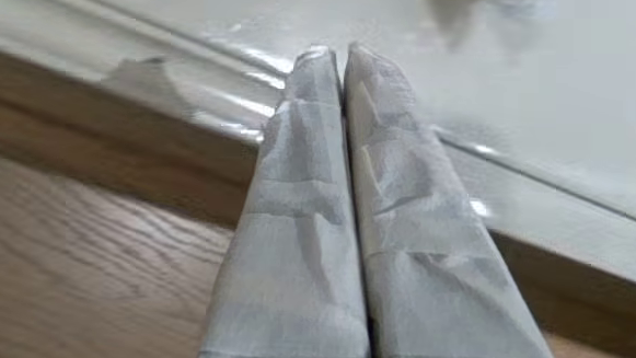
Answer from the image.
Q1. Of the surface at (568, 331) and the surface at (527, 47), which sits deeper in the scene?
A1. surface at (568, 331)

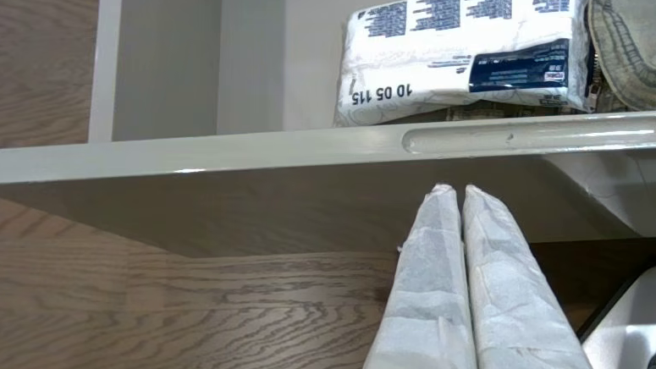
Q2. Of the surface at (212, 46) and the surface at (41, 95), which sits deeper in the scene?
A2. surface at (41, 95)

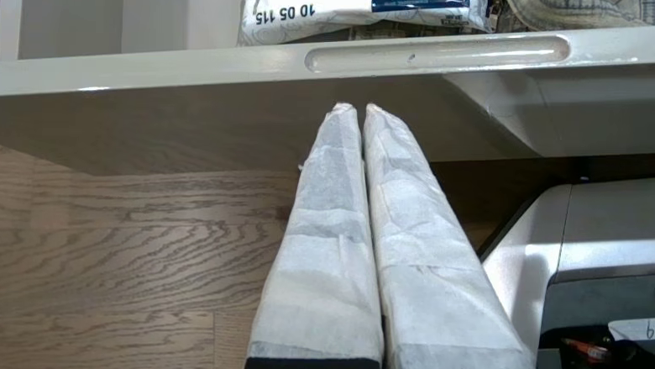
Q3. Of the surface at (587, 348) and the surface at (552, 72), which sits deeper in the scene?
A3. surface at (587, 348)

